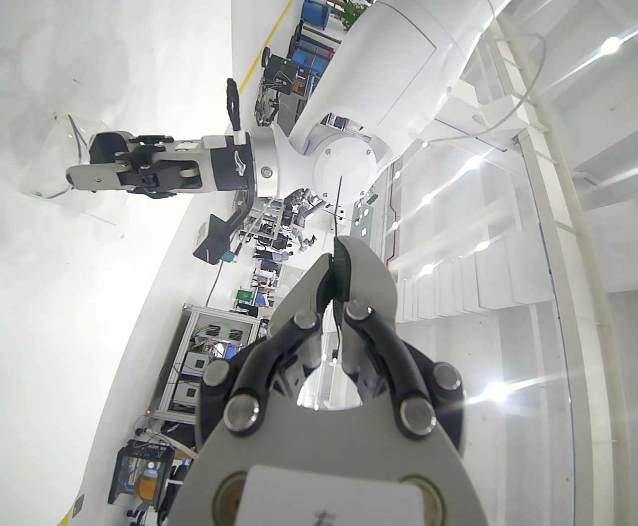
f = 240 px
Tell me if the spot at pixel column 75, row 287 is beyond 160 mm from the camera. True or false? true
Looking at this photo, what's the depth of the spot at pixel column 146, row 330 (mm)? 2055 mm
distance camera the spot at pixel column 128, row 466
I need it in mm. 2048 mm
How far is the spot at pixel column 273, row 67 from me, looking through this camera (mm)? 3548 mm
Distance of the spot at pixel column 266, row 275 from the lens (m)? 5.654 m
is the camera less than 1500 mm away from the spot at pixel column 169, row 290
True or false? false
